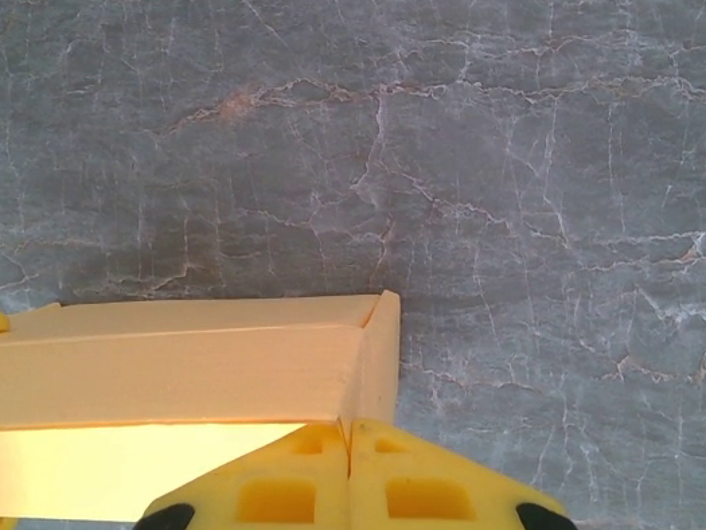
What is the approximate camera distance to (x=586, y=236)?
0.696 ft

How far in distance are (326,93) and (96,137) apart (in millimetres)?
104

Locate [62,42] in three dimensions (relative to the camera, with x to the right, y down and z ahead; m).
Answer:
(-0.129, -0.099, 0.228)

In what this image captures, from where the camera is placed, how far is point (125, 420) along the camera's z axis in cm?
10.1

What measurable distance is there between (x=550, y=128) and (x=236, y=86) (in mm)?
132

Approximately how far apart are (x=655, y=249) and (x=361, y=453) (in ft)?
0.60

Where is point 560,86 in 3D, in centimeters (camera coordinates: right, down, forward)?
(8.4, -7.2, 20.9)

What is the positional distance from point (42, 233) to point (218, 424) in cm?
18.7

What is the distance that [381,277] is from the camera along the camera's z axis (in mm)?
222

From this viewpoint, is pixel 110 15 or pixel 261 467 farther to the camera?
pixel 110 15

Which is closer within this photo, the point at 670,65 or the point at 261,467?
the point at 261,467

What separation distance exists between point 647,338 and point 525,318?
49 mm

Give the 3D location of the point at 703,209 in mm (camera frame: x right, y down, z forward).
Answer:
(140, -22, 207)

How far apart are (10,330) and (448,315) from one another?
15.6 cm

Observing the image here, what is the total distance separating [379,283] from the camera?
0.22 metres

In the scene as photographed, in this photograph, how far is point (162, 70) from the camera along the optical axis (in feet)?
0.74

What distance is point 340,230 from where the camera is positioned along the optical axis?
8.75 inches

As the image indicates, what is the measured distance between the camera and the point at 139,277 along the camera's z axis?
23.3 cm

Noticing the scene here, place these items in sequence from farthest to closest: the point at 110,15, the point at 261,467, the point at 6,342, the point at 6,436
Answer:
the point at 110,15 > the point at 6,342 > the point at 6,436 > the point at 261,467

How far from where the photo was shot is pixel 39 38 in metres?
0.23

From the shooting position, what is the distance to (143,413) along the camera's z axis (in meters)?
0.10

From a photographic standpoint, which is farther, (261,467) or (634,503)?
(634,503)

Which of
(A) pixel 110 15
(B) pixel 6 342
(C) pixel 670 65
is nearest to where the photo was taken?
(B) pixel 6 342
